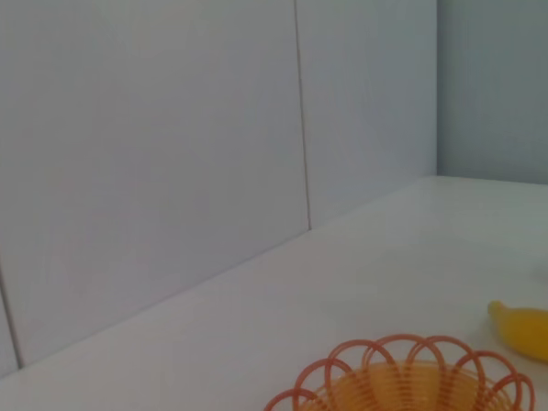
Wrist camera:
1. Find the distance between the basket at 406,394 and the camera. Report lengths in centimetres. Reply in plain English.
The basket at 406,394 sits about 34.9 cm away.
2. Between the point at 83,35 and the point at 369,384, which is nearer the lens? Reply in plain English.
The point at 369,384, by the look of it.
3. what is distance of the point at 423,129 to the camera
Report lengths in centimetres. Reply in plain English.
Close to 90.0 cm.
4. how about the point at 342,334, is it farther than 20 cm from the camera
yes
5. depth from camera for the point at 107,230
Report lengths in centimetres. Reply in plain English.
I'd say 48.2 cm.
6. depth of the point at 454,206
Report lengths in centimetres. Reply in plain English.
77.6 cm or so.
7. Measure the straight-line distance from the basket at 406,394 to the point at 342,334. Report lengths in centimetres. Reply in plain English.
The distance is about 11.9 cm.
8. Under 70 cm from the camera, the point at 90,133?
yes
